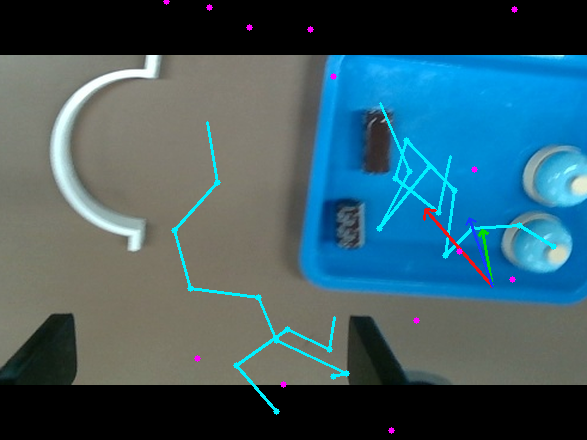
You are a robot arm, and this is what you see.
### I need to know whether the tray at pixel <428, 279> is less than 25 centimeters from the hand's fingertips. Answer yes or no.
No.

